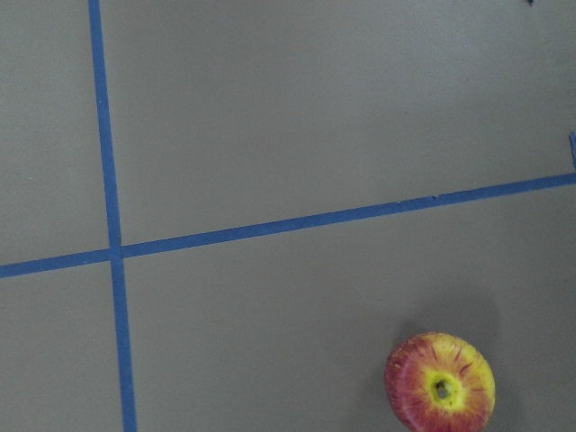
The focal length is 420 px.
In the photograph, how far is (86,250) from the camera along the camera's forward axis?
33.7 centimetres

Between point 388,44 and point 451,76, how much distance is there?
0.06 meters

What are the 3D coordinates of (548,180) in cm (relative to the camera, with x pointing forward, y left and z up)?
(36.2, -22.7, 3.2)

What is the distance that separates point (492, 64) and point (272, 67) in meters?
0.20

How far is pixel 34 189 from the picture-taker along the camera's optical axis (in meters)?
0.34

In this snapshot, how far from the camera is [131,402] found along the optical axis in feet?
1.04

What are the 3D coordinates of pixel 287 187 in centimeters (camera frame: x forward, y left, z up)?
(35.3, 0.0, 2.5)

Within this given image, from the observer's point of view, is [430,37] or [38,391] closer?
[38,391]

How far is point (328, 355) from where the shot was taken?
12.97 inches

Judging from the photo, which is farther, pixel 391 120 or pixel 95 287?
pixel 391 120

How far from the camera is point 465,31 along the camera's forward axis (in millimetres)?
384

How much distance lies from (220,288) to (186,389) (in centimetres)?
8.0

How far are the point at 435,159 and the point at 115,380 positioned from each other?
12.45 inches

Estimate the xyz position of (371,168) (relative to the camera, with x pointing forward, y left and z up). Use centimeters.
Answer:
(35.9, -7.2, 4.2)

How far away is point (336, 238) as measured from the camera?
0.35m

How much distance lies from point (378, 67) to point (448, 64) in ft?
0.21

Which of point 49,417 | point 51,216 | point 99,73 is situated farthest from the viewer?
point 99,73

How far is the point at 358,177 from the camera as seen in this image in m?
0.36

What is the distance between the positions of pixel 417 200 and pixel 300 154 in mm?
107

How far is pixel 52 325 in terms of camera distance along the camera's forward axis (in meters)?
0.33

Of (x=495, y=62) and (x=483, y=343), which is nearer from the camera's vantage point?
(x=483, y=343)

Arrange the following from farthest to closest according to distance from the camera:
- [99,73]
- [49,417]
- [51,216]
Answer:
[99,73] → [51,216] → [49,417]

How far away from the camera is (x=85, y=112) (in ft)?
1.18
